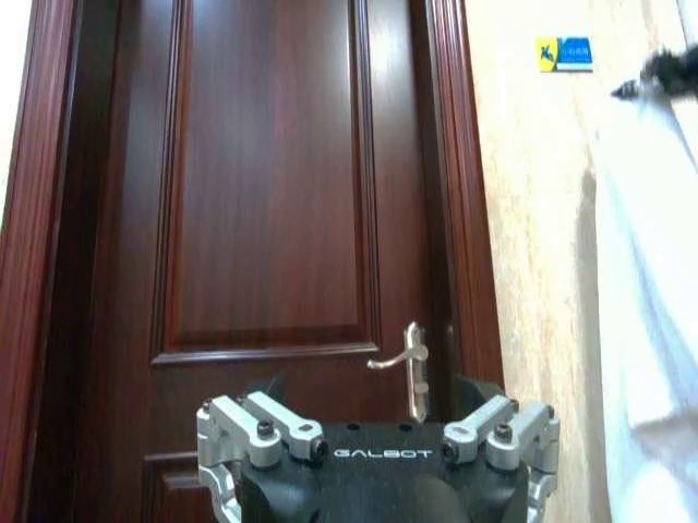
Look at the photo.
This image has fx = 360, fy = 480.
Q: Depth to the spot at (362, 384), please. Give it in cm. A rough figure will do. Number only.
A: 68
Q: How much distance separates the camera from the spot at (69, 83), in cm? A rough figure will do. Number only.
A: 65
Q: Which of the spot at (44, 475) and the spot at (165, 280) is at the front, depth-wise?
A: spot at (44, 475)
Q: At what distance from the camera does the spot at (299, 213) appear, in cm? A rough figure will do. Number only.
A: 74
